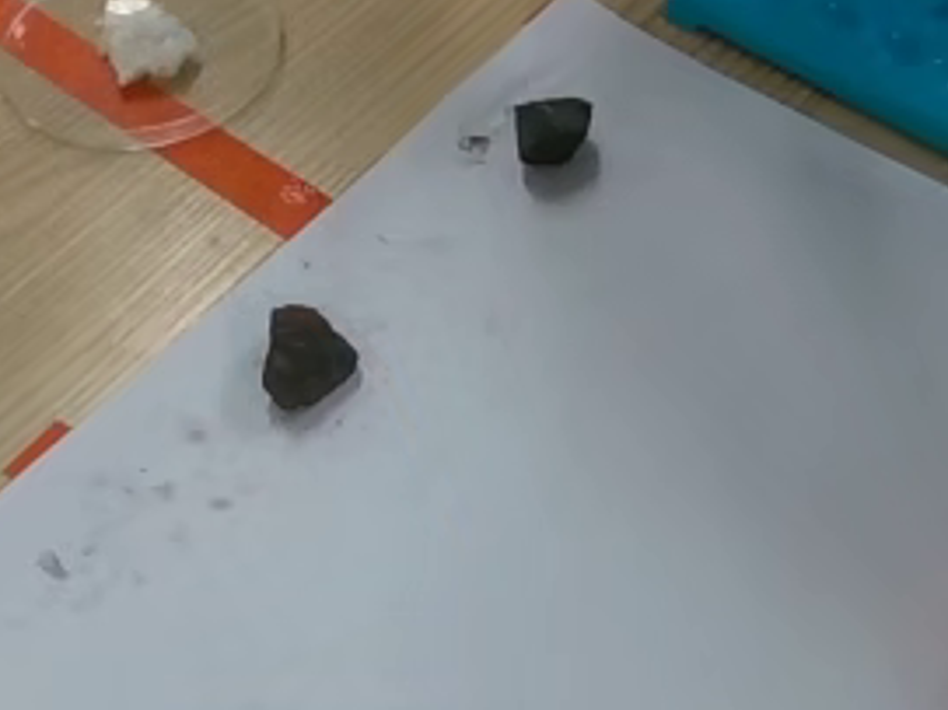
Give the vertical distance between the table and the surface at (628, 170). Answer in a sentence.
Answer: Its height is 0 mm.
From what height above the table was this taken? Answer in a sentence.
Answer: The camera is at 306 mm.
